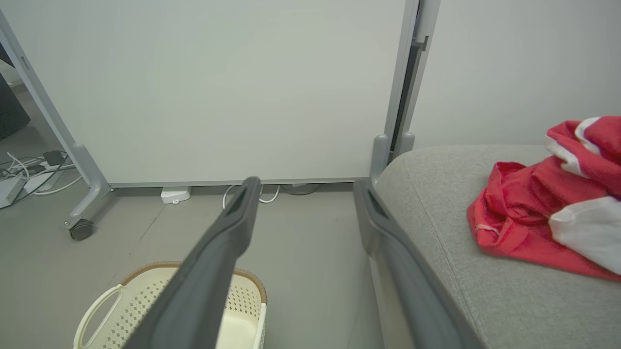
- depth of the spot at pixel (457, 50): 56.5 centimeters
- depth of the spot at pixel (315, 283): 59.0 centimeters
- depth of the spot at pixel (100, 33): 54.0 centimeters
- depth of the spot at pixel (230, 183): 80.8 centimeters
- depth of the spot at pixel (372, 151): 73.6 centimeters
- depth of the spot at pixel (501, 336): 19.1 centimeters
